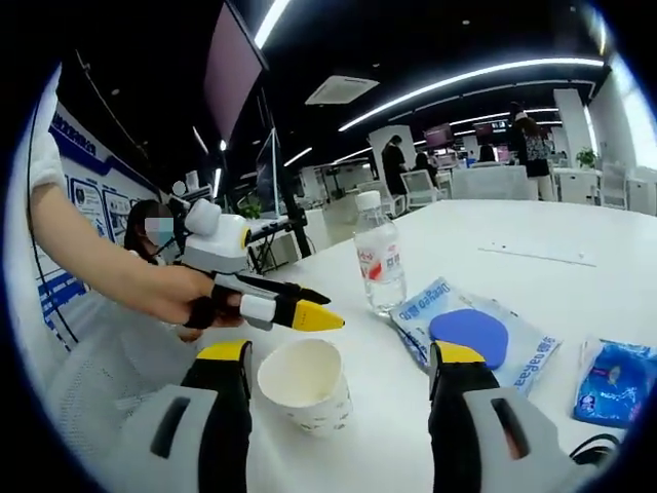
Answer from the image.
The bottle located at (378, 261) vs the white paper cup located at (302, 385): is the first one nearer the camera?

No.

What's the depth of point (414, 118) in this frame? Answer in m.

4.737

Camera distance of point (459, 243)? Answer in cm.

47.6

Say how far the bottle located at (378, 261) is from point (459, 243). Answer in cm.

32.2

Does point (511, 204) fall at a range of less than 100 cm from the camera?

Yes.

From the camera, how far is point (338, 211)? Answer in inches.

192.9

